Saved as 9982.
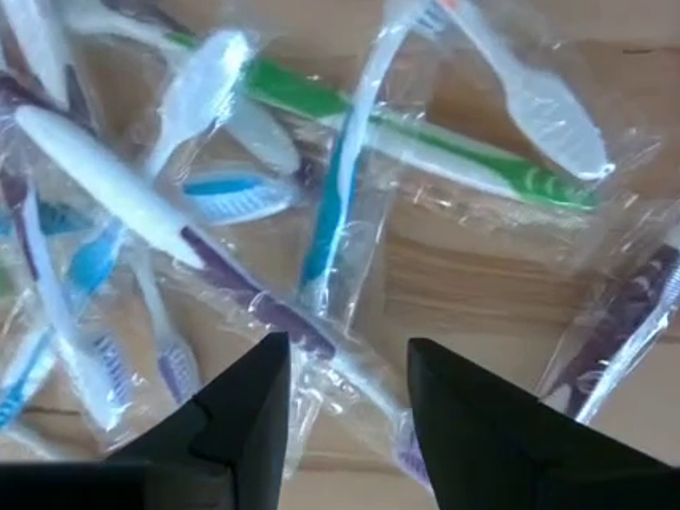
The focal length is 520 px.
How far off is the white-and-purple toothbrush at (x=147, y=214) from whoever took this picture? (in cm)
13.9 cm
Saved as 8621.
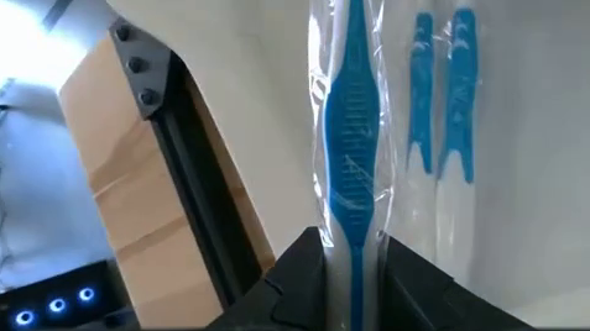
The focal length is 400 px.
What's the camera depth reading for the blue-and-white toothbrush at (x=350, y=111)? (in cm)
8.4 cm
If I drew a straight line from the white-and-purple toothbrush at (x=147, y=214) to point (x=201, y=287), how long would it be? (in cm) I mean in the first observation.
3.9 cm
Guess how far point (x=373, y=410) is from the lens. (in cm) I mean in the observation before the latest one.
18.1 cm
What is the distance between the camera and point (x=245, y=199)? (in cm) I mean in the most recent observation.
22.5 cm
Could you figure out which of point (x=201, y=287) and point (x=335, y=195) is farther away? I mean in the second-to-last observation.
point (x=201, y=287)
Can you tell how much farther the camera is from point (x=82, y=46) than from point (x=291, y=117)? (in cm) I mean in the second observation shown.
156.8 cm
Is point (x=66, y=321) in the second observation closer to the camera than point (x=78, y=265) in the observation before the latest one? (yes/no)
no
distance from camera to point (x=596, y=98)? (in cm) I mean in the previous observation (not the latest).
14.8 cm
